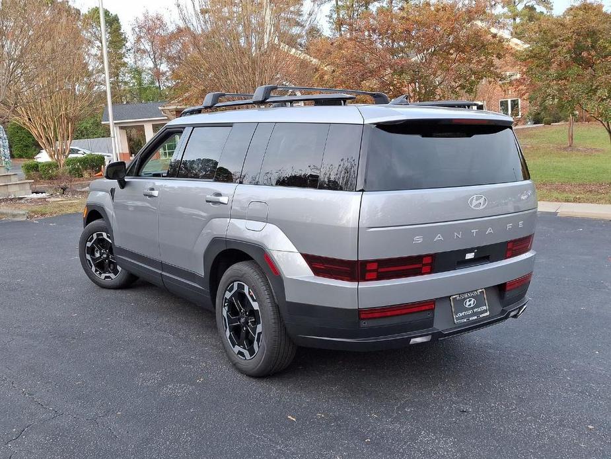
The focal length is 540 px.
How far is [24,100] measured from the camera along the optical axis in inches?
659

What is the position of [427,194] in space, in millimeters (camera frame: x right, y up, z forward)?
(730, 211, 3197)

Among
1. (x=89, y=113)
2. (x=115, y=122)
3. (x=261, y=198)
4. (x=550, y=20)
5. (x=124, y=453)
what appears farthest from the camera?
(x=115, y=122)

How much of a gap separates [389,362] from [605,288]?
10.3 feet

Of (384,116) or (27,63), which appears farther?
(27,63)

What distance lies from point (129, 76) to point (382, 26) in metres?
44.7

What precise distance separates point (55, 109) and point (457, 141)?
2036 centimetres

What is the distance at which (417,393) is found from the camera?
351 centimetres

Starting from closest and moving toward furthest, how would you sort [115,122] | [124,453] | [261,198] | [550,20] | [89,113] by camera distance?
[124,453] < [261,198] < [550,20] < [89,113] < [115,122]

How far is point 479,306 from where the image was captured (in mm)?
3490

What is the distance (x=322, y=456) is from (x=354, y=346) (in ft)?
2.19

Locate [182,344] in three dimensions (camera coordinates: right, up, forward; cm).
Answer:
(-101, -95, 440)

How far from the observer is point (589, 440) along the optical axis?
2.93 meters

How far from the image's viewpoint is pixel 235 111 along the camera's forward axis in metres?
4.26

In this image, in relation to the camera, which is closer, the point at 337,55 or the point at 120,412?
the point at 120,412

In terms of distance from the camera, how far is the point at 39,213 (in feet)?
41.3

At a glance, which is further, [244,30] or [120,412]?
[244,30]

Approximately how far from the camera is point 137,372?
3.88 meters

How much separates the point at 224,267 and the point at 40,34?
534 inches

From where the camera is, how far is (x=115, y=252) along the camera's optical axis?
17.9 feet

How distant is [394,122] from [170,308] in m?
3.17

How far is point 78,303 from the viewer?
550cm

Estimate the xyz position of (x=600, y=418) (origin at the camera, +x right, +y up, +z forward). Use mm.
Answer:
(1742, -1115, 3164)
